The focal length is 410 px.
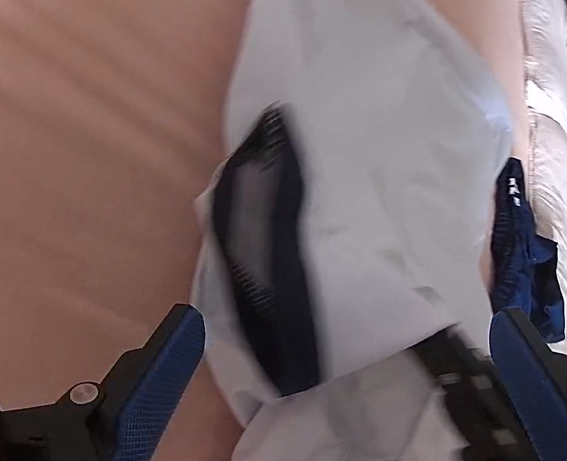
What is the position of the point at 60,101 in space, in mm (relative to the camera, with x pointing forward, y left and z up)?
(139, 89, 47)

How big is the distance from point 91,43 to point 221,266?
0.11 m

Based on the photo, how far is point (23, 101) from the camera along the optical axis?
0.13m

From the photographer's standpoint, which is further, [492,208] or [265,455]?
[492,208]

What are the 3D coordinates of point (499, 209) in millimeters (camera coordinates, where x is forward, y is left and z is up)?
(442, -254, 21)

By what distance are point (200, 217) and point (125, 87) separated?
66mm

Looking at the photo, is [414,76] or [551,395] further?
[414,76]

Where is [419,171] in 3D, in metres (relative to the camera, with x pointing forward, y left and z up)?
(0.304, -0.105, 0.045)

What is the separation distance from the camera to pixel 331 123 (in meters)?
0.23

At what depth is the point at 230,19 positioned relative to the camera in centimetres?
19.3

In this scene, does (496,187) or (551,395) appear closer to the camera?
(551,395)

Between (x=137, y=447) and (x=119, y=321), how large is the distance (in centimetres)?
8.6

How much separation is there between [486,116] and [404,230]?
20.2 centimetres

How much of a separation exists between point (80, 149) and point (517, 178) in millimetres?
509

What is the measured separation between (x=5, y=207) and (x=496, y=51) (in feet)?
1.98

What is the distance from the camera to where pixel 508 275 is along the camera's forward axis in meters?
0.41

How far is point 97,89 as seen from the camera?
149 mm

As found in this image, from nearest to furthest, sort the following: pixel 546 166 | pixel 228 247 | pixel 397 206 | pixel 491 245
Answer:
1. pixel 228 247
2. pixel 397 206
3. pixel 491 245
4. pixel 546 166

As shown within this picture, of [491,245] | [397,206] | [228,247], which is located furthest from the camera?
[491,245]

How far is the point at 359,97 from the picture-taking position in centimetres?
25.5

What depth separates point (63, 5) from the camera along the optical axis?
0.442ft

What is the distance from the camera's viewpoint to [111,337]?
0.15 meters

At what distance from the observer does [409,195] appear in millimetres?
292
